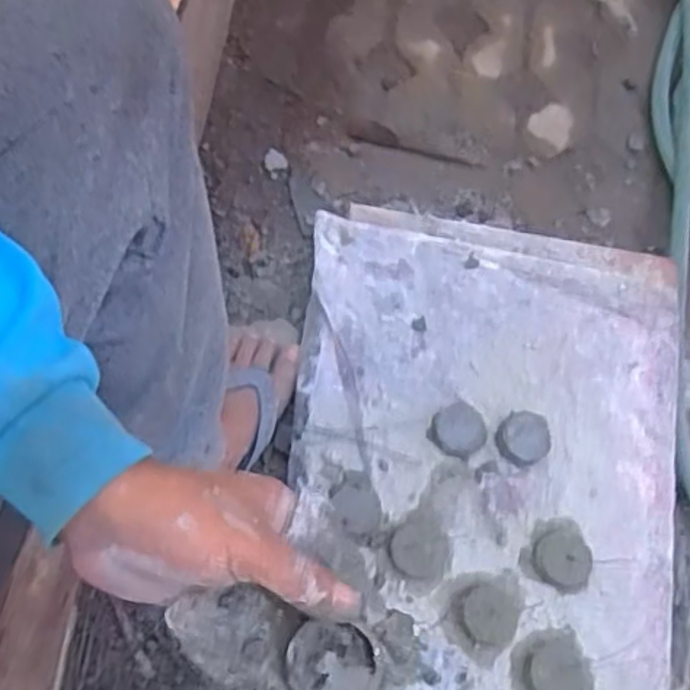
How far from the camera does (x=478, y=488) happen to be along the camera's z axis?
713 mm

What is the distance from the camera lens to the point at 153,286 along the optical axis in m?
0.503

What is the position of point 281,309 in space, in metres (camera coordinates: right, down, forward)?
(-0.062, -0.035, 0.796)

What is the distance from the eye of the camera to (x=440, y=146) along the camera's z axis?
0.875m

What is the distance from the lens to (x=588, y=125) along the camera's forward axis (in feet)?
2.957

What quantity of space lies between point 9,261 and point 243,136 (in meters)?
0.519

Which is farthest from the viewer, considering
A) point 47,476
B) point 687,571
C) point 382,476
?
point 687,571

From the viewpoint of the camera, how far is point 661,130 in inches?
34.90

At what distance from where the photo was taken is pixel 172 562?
344 mm

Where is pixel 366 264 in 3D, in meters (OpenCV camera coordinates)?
(0.018, -0.074, 0.758)

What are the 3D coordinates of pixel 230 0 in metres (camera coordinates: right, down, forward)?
(-0.123, -0.366, 0.877)

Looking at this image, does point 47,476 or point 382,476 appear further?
point 382,476

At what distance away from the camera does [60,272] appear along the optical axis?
1.309 feet

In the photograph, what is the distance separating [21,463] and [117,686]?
437mm

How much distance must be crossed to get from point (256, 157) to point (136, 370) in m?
0.389

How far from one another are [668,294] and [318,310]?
317mm

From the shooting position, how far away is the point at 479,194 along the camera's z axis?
866 millimetres

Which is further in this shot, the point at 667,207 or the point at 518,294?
the point at 667,207

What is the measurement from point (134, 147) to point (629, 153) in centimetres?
62.8

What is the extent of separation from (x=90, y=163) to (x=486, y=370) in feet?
1.449

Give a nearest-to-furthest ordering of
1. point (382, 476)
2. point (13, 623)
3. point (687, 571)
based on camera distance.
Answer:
1. point (13, 623)
2. point (382, 476)
3. point (687, 571)

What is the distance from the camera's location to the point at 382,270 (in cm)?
75.9

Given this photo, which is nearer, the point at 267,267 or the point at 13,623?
the point at 13,623
